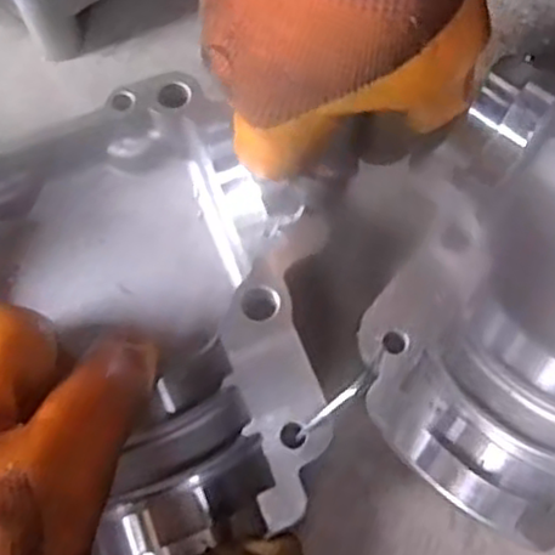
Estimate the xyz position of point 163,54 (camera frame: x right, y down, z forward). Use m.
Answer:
(-0.047, -0.092, 0.340)

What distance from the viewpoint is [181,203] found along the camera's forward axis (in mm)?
306

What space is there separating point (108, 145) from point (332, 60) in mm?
115

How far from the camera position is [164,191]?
1.005 ft

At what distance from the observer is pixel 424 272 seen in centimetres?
25.7

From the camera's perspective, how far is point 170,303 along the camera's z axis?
0.973 ft

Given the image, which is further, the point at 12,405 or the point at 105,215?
the point at 105,215

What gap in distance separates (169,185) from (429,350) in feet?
0.38

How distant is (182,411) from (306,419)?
0.04 m

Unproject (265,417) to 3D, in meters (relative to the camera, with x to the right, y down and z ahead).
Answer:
(-0.003, 0.038, 0.245)

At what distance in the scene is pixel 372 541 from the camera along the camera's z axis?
272 millimetres

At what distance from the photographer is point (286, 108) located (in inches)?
8.53

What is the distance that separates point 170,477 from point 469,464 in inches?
3.51

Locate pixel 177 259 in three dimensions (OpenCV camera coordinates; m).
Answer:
(-0.035, -0.007, 0.302)

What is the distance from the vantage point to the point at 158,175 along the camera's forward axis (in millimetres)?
306

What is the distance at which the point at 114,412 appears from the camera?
23.4cm

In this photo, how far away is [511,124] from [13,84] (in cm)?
19.5

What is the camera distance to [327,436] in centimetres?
24.5

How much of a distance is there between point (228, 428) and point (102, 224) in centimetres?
8.9
